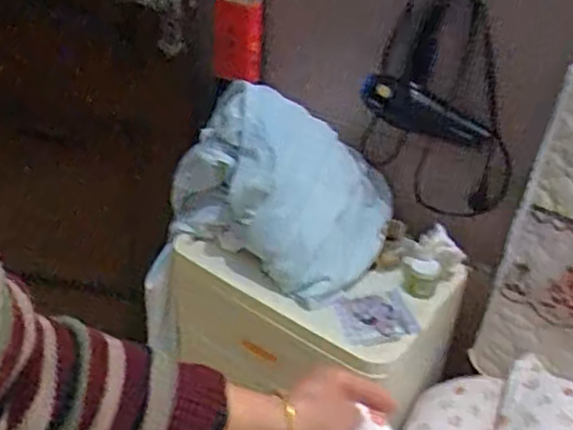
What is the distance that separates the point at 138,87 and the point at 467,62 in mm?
724

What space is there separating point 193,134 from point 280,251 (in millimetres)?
331

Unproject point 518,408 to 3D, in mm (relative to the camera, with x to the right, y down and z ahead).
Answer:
(368, 306, 1008)

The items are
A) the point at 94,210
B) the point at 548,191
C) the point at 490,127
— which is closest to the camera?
the point at 548,191

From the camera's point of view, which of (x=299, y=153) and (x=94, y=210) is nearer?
(x=299, y=153)

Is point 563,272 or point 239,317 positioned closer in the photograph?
point 563,272

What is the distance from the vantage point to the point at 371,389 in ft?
1.87

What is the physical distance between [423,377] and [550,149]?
1.479ft

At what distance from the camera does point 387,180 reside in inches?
49.97

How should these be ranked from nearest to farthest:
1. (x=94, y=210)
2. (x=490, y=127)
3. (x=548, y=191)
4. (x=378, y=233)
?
(x=548, y=191), (x=490, y=127), (x=378, y=233), (x=94, y=210)

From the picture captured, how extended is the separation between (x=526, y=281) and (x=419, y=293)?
18.9cm

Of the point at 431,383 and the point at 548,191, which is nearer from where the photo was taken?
the point at 548,191

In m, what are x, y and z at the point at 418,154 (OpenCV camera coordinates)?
(0.250, -0.114, 1.211)

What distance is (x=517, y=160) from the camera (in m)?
1.11

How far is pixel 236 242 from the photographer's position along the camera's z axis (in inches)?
47.44

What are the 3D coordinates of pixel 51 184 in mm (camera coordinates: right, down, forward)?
(-548, -71, 1514)

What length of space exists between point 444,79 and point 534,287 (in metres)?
0.38

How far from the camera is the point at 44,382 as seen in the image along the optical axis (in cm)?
39.5

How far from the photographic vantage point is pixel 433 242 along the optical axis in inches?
46.78

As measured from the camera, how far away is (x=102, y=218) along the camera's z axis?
4.821 ft

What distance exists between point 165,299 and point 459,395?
60.5 cm

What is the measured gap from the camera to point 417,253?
1.19 meters

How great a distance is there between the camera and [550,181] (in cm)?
100.8
